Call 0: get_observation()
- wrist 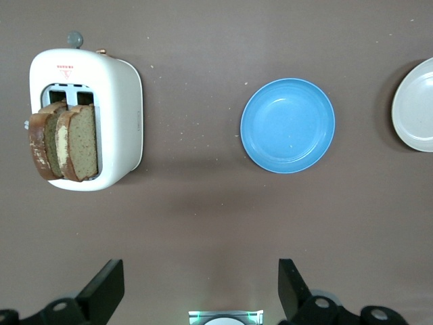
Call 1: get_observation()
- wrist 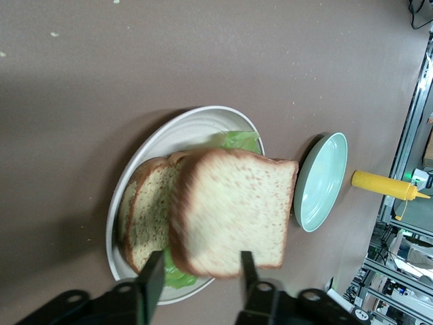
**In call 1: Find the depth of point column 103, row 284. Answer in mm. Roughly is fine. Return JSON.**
{"result_mm": 230}

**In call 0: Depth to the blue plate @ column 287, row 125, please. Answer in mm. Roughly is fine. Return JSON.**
{"result_mm": 563}

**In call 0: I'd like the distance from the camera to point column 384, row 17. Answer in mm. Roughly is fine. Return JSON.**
{"result_mm": 517}

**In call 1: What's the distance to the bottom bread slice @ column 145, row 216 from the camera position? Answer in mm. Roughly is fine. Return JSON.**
{"result_mm": 213}

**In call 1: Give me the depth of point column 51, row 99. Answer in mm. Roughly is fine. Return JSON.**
{"result_mm": 164}

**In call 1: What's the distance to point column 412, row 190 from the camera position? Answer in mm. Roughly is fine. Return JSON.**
{"result_mm": 694}

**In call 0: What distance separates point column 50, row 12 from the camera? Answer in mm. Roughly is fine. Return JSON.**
{"result_mm": 505}

